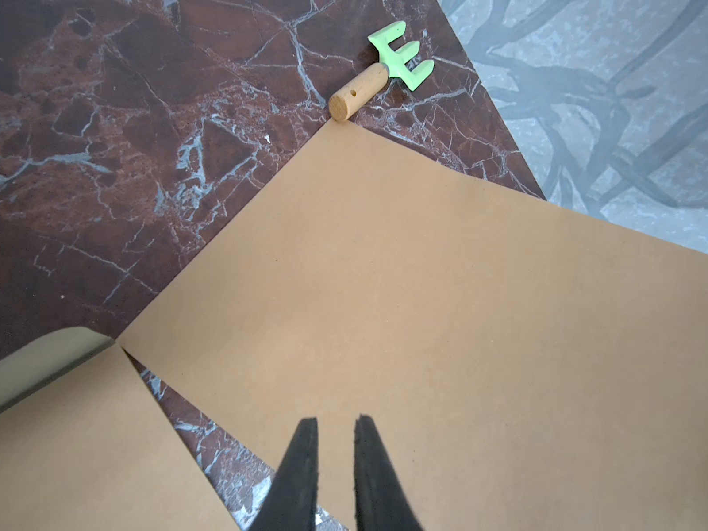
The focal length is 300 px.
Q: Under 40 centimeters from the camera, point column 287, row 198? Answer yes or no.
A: yes
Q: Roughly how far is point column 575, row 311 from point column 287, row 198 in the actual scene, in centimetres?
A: The vector from point column 575, row 311 to point column 287, row 198 has a length of 22.5 centimeters.
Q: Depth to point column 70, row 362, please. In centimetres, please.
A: Point column 70, row 362 sits 14.9 centimeters from the camera.
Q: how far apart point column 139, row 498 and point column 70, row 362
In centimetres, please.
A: In the real scene, point column 139, row 498 and point column 70, row 362 are separated by 7.7 centimeters, point to point.
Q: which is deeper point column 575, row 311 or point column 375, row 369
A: Depth comparison of point column 575, row 311 and point column 375, row 369: the farther is point column 575, row 311.
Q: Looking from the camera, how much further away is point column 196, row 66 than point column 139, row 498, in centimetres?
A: The camera's distance to point column 196, row 66 is greater than its distance to point column 139, row 498 by 7.2 centimeters.
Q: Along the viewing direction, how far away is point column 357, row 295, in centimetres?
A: In camera coordinates, point column 357, row 295 has a depth of 21.2 centimeters.
